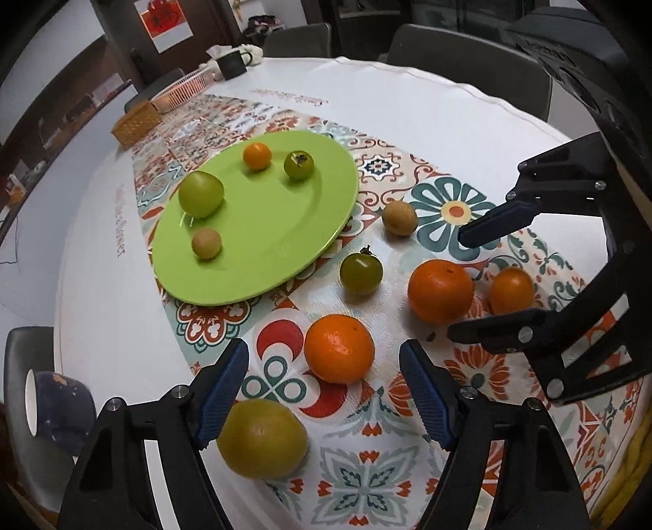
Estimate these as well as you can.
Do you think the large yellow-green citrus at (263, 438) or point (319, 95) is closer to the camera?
large yellow-green citrus at (263, 438)

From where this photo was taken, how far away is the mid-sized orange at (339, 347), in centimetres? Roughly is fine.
12

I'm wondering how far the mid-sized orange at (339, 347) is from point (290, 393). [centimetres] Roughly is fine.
6

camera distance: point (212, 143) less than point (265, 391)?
No

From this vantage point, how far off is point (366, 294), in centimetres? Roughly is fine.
17

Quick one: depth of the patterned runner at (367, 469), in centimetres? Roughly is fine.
12

